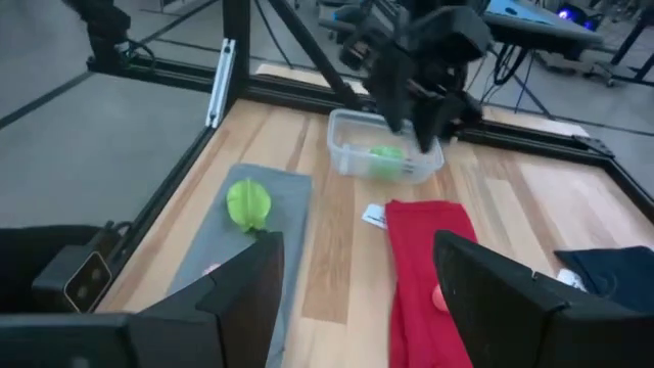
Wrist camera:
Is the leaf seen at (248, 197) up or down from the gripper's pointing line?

Move down.

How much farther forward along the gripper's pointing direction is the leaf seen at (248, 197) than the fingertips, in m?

Approximately 0.250 meters.

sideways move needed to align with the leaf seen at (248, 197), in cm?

Around 10.1 centimeters left.

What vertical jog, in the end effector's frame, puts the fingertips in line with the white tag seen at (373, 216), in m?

It's 0.139 meters down in the gripper's frame.

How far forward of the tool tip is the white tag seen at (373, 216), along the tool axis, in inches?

About 12.1 inches.

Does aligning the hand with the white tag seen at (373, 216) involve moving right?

Yes.

